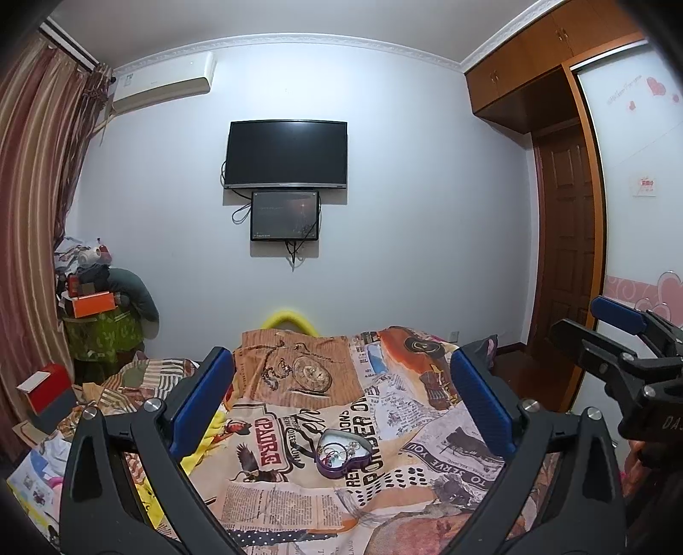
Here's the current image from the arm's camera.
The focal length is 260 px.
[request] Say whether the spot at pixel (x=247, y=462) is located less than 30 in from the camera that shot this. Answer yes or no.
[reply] Yes.
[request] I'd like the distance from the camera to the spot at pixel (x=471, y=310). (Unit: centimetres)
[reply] 185 cm.
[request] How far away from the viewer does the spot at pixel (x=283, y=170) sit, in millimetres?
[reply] 1416 mm.
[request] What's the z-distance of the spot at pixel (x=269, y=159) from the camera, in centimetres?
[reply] 139 cm.
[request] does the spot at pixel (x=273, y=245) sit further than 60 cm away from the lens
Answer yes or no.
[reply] Yes.
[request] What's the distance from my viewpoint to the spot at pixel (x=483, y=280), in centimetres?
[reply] 184 cm.
